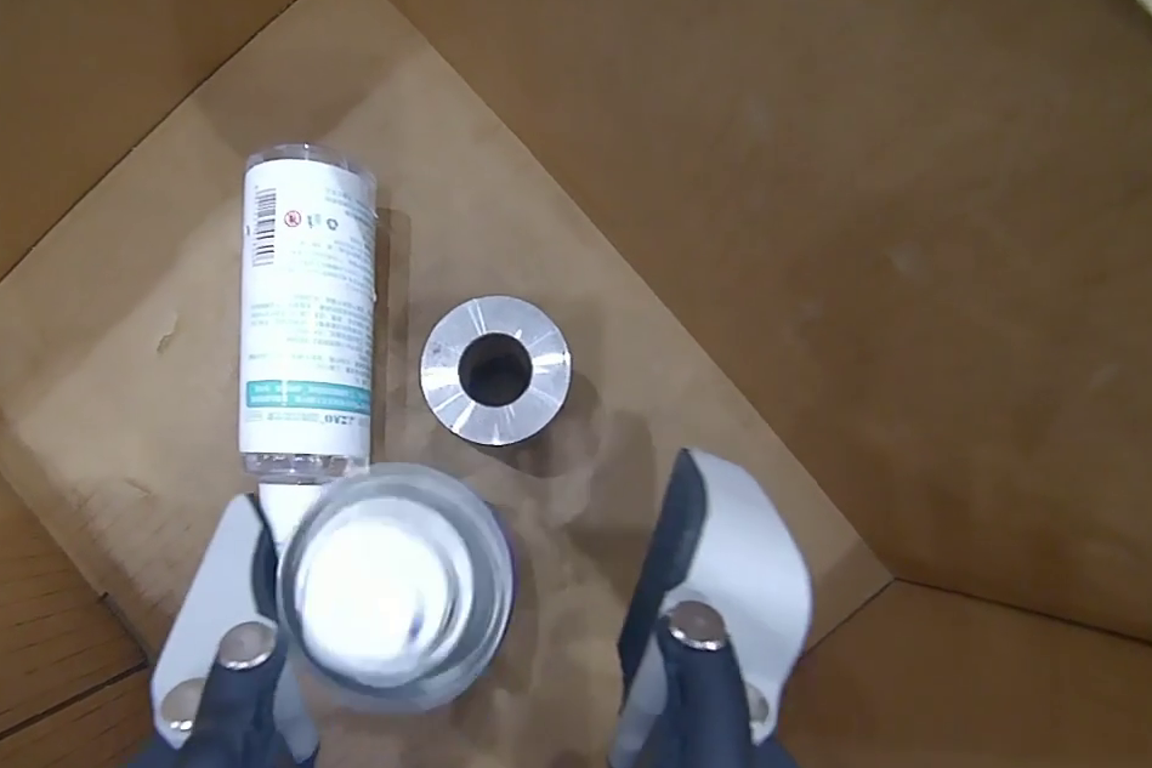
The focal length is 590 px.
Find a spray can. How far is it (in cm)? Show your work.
Pixel: (308, 206)
Opposite edges: (241, 341), (372, 345)
Apparent size = √((372 − 241)² + (345 − 341)²) = 131 px
Actual size ≈ 3.9 cm
Distance from the camera = focal length × actual size ÷ apparent size = 590 × 3.9 ÷ 131 = 17.6 cm
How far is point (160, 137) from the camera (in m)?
0.212
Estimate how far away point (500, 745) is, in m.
0.207
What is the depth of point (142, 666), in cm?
21.2
